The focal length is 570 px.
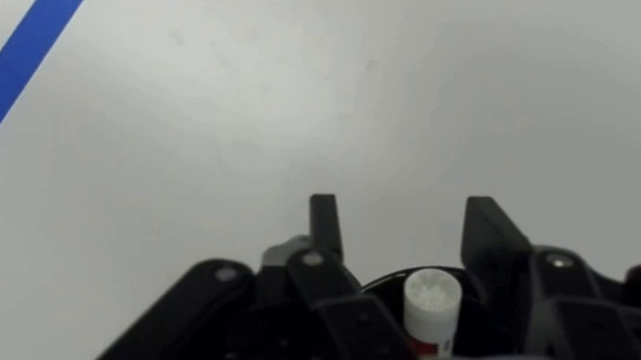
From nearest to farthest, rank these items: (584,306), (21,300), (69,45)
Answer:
(584,306) → (21,300) → (69,45)

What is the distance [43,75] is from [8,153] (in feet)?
0.15

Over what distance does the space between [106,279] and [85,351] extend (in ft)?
0.12

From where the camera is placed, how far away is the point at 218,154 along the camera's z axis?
30.5 cm

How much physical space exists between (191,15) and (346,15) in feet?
0.29

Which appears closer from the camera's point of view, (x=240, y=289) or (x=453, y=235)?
(x=240, y=289)

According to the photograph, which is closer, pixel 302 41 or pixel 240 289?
pixel 240 289

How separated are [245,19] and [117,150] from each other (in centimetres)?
10.1

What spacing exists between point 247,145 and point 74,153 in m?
0.09

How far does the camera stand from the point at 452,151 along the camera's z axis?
1.025 feet

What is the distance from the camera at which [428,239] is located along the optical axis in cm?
30.3

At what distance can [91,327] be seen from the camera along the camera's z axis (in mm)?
284

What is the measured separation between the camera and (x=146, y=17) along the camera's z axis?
1.040 ft

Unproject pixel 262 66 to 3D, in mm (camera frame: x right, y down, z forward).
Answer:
(-32, -63, 315)

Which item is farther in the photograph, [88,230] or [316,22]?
[316,22]

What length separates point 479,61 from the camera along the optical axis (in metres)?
0.32

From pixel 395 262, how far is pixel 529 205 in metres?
0.08

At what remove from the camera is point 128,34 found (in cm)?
31.5

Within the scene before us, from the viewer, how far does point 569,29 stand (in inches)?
12.98

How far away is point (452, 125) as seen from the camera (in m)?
0.32

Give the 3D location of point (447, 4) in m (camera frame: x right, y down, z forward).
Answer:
(0.072, -0.100, 0.329)

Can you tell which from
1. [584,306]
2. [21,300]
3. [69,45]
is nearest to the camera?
[584,306]

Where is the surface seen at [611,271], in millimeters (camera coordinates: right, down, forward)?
(150, 47, 305)
